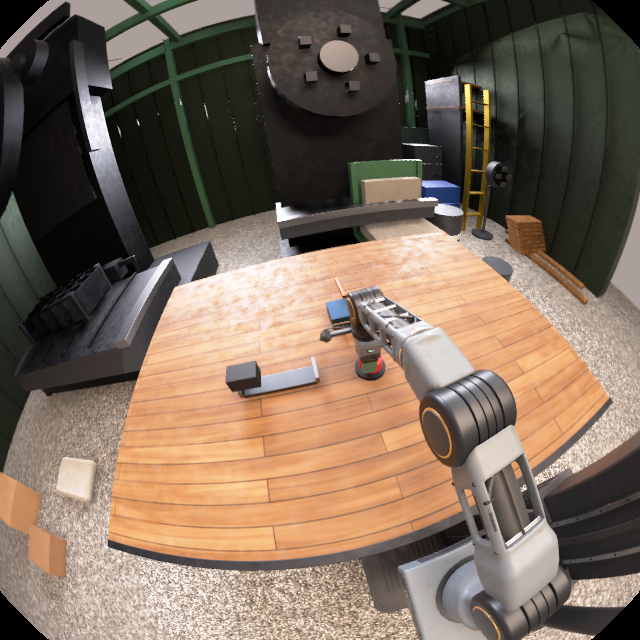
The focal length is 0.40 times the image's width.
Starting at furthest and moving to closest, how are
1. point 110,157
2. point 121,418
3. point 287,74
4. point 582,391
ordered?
1. point 110,157
2. point 121,418
3. point 287,74
4. point 582,391

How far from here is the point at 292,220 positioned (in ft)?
5.975

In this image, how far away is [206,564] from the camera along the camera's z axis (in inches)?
13.34

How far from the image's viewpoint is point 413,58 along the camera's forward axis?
301.1 centimetres

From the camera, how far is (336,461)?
534 mm

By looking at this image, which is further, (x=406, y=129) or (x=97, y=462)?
(x=406, y=129)

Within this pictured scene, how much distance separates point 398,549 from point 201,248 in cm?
344.3

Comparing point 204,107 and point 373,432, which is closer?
point 373,432

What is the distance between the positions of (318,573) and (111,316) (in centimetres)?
236.1

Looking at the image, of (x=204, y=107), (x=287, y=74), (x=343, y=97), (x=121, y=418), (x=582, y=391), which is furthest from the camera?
(x=204, y=107)

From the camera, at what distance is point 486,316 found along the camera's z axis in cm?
80.7

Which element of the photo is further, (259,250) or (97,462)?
(259,250)

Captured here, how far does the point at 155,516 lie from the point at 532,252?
14.110ft

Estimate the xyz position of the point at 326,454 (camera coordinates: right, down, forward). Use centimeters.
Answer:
(1.6, 32.4, 55.1)

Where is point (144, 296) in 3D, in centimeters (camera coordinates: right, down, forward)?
(-142.1, -19.0, 170.1)

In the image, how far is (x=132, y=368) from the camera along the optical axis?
58.50 inches

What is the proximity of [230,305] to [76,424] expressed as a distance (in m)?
2.362

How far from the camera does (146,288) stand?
180.2cm

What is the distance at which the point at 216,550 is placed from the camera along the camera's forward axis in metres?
0.373

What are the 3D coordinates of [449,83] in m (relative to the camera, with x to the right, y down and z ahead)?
(2.102, -3.838, 2.416)

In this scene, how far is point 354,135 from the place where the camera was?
1.922m

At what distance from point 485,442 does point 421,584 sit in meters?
0.353

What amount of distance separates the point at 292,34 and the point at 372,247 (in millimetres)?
1769
